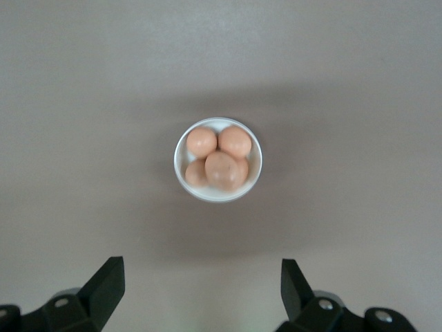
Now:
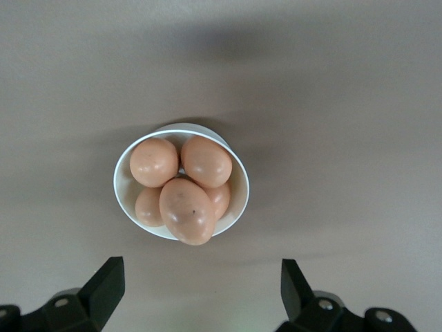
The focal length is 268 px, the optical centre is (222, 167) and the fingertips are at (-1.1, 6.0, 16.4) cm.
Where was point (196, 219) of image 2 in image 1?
[230, 173]
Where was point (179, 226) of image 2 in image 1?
[219, 177]
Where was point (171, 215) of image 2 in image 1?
[214, 171]
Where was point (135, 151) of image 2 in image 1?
[191, 132]
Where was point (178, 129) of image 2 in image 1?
[221, 119]
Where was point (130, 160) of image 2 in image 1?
[188, 138]
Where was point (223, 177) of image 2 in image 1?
[246, 151]
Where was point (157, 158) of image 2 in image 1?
[204, 138]
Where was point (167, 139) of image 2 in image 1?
[210, 128]
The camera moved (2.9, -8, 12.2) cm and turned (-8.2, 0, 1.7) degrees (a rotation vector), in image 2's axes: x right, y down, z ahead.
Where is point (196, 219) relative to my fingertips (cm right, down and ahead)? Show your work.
Same point in image 1: (230, 173)
Lens distortion: small
With the camera's turn undone = (230, 173) rotated by (8.2, 0, -1.7) degrees = (230, 134)
Shift in y = 134 − 219 = -85 px
Pixels from centre = 134 − 167 = -33 px
Depth = (focal length × move down − pixels from centre × move ahead) / shift = (268 × (-8) − (-33) × 12.2) / (-85) = (-2144 − (-402.6)) / (-85) = -1741.4 / (-85) = 20.5 cm
Right of the camera = (x − centre x) × depth / focal length = (196 − 222) × 20.5 / 268 = -2.0 cm
Down from the camera = (y − centre y) × depth / focal length = (219 − 167) × 20.5 / 268 = 4.0 cm
Offset = (right, down, depth) − fingertips = (-2.0, 4.0, 20.5) − (-1.1, 6.0, 16.4) = (-0.9, -2.0, 4.1) cm
If I closed now, would that point be between the fingertips? no
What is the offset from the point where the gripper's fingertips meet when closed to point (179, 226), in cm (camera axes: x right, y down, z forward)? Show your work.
Same point in image 1: (219, 177)
Lens distortion: small
With the camera's turn undone = (219, 177) rotated by (8.2, 0, -1.7) degrees = (219, 139)
Shift in y = 139 − 226 = -87 px
Pixels from centre = 139 − 167 = -28 px
Depth = (focal length × move down − pixels from centre × move ahead) / shift = (268 × (-8) − (-28) × 12.2) / (-87) = (-2144 − (-341.6)) / (-87) = -1802.4 / (-87) = 20.7 cm
Right of the camera = (x − centre x) × depth / focal length = (179 − 222) × 20.7 / 268 = -3.3 cm
Down from the camera = (y − centre y) × depth / focal length = (226 − 167) × 20.7 / 268 = 4.6 cm
Offset = (right, down, depth) − fingertips = (-3.3, 4.6, 20.7) − (-1.1, 6.0, 16.4) = (-2.2, -1.4, 4.3) cm
If I closed now, would that point be between the fingertips? no
